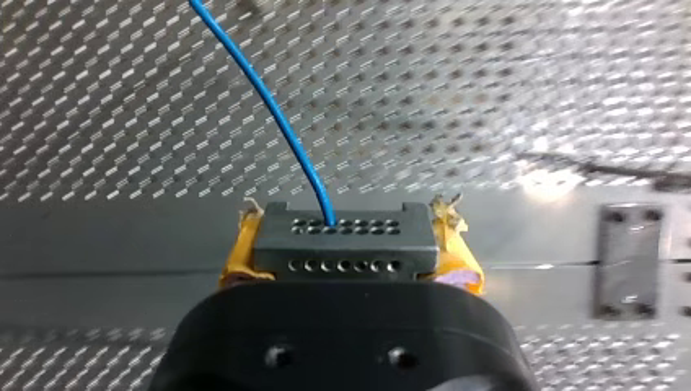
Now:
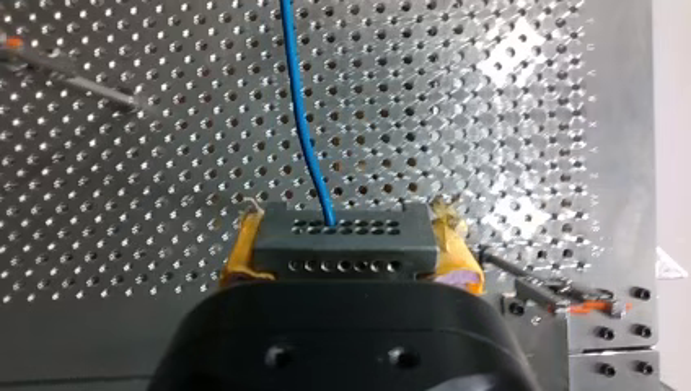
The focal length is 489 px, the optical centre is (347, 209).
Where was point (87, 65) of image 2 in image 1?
out of view
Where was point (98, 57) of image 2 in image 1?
out of view
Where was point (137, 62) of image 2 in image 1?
out of view
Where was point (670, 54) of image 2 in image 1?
out of view
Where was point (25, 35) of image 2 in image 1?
out of view
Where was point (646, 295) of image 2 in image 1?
out of view
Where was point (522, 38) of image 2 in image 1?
out of view
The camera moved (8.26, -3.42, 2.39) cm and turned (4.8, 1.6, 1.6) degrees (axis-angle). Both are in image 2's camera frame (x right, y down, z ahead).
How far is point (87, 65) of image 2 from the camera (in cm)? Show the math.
Match in image 1: out of view, so can't triangulate
Depth ≈ 39.4 cm
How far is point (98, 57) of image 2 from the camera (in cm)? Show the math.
Match in image 1: out of view, so can't triangulate
Depth ≈ 39.1 cm
